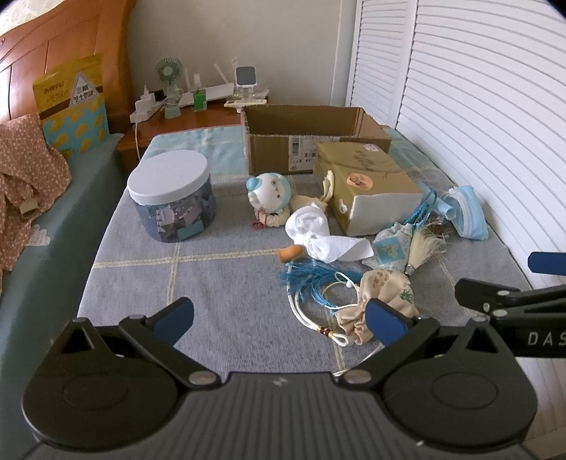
Comparing how far the spot at pixel (457,51) and the spot at pixel (388,201) are from the camera, the nearer is the spot at pixel (388,201).
In camera coordinates, the spot at pixel (206,343) has a depth of 8.1 inches.
Comparing the spot at pixel (288,79) with the spot at pixel (144,114), the object at greater depth is the spot at pixel (288,79).
In the real scene, the spot at pixel (288,79) and the spot at pixel (286,82) are separated by 0.7 inches, point to point.
